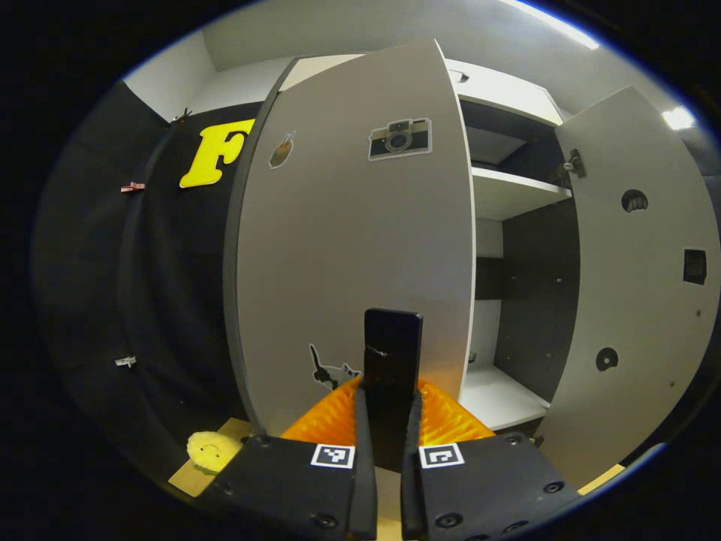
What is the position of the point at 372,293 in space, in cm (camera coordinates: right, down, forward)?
(0.8, 1.9, 17.3)

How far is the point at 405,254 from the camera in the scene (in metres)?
0.160

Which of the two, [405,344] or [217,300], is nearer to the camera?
[405,344]

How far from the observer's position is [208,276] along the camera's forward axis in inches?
24.94

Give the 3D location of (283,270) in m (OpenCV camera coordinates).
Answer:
(-0.075, 0.000, 0.224)

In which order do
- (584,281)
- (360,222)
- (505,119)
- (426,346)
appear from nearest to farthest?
(426,346), (360,222), (584,281), (505,119)

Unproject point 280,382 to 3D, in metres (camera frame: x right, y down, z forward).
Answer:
(-0.092, 0.140, 0.232)

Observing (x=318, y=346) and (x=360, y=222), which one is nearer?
(x=360, y=222)

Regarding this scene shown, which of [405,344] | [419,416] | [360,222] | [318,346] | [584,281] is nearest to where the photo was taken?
[419,416]

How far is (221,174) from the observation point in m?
0.635

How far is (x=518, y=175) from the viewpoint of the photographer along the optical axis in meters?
0.438

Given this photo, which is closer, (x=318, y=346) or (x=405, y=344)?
(x=405, y=344)

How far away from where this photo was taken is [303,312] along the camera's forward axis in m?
0.210

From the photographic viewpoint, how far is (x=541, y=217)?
1.242 ft

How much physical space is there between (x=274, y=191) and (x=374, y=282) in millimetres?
165

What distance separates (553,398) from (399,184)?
0.467m

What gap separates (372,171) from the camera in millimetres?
175

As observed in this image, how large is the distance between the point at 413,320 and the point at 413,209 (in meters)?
0.088

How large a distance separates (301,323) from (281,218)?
0.119m

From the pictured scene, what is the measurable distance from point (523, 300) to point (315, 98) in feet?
1.907

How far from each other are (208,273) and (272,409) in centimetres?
55.6

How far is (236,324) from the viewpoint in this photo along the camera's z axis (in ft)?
0.861

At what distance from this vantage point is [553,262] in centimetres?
34.3
